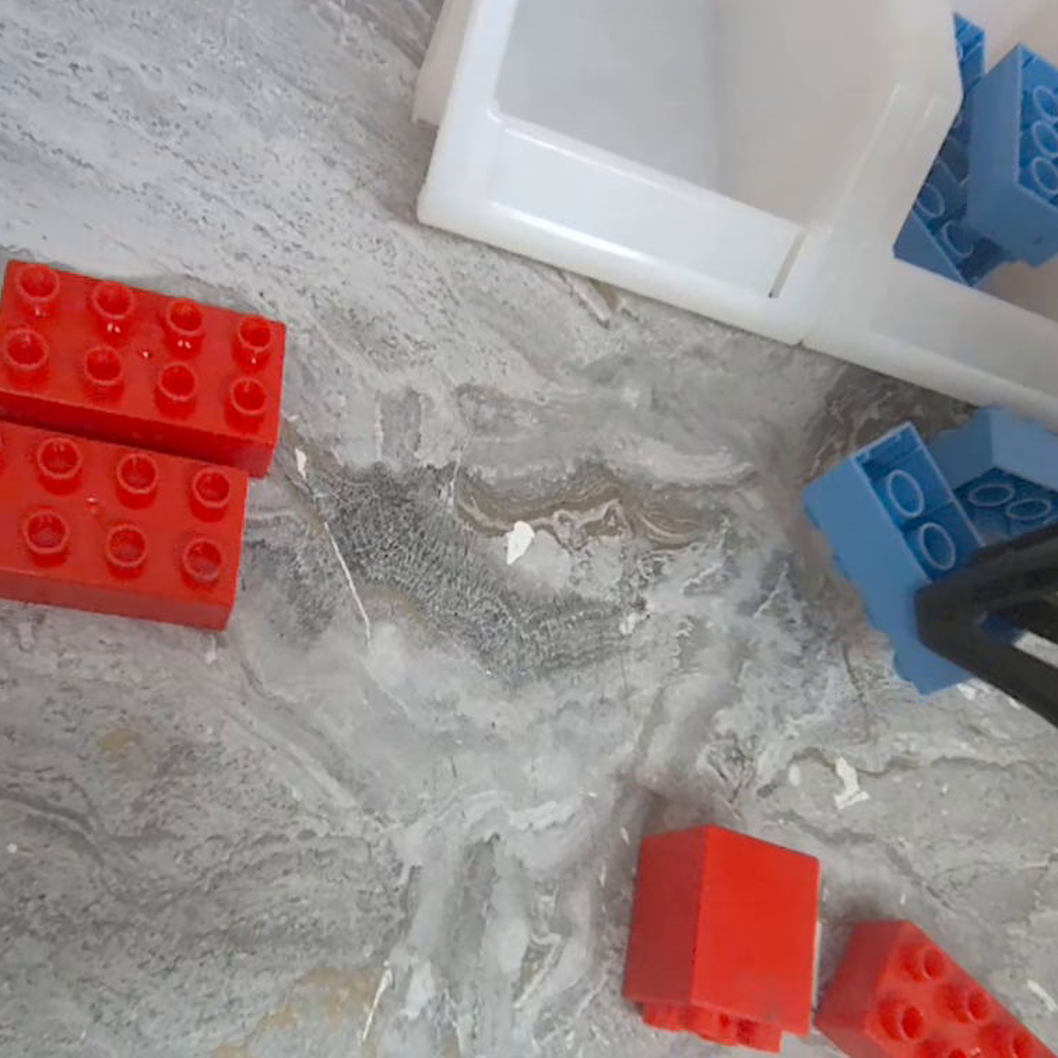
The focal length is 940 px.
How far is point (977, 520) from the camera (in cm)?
31.5
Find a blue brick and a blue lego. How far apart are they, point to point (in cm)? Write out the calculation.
Blue brick: at (1022, 474), depth ≈ 29.1 cm
Blue lego: at (1032, 119), depth ≈ 31.6 cm
Difference in the image plane ≈ 11.7 cm
Depth difference = 31.6 − 29.1 = 2.5 cm
Total distance = √(difference in the image plane² + depth difference²) = √(11.7² + 2.5²) = 12.0 cm
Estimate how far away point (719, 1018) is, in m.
0.212
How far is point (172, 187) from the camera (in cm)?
25.5
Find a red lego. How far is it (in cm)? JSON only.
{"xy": [910, 1015], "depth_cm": 24.0}
